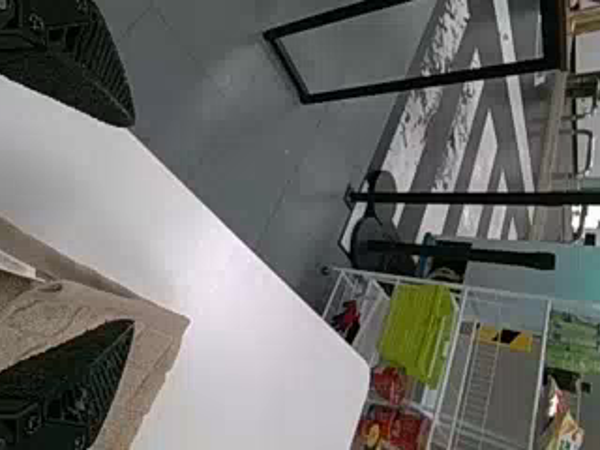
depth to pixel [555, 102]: 7.08 meters
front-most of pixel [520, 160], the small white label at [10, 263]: the small white label at [10, 263]
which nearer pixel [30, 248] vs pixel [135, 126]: pixel [30, 248]
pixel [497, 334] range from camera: 2.06 meters
